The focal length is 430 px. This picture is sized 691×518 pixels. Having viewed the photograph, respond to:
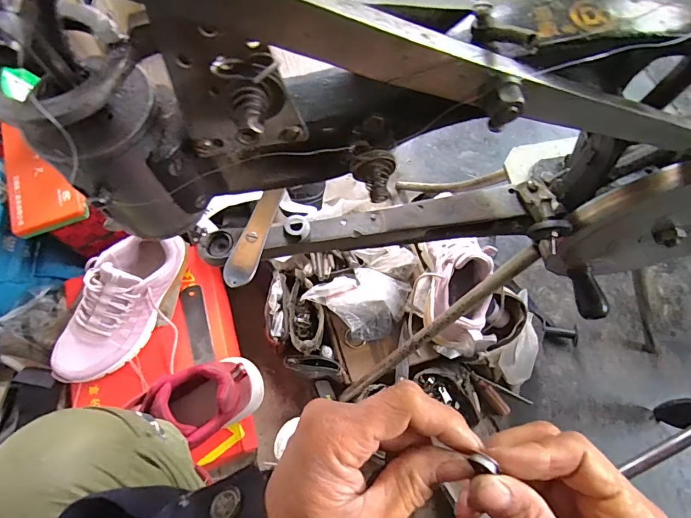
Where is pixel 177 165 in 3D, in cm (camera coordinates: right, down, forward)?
(-7.9, -4.4, 20.0)

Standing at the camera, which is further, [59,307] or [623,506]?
[59,307]

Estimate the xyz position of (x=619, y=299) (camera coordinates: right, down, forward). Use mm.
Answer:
(456, 68, 711)

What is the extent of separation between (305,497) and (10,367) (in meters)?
0.566

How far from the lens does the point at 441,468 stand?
0.208 m

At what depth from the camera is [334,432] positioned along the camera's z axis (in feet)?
0.666

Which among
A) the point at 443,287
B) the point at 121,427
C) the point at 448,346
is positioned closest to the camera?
the point at 121,427

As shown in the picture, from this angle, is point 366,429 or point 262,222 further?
point 262,222

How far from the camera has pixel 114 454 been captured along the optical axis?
0.963ft

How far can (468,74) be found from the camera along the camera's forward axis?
166 millimetres

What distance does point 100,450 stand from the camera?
0.292m

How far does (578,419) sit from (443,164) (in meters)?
0.482

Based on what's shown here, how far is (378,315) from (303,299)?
0.371 ft

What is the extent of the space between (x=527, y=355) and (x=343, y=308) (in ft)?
0.940

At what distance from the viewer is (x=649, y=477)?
624 mm

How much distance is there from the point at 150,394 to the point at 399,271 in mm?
370

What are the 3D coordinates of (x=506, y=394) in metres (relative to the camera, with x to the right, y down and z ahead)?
(0.253, 0.213, 0.671)

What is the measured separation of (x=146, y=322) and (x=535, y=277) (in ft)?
2.024

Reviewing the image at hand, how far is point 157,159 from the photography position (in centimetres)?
19.1

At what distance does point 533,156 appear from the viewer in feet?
1.313

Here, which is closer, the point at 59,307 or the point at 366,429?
the point at 366,429

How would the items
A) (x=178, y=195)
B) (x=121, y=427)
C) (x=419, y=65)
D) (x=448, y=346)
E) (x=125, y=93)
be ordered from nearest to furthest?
(x=419, y=65) → (x=125, y=93) → (x=178, y=195) → (x=121, y=427) → (x=448, y=346)

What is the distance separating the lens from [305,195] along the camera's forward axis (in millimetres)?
675
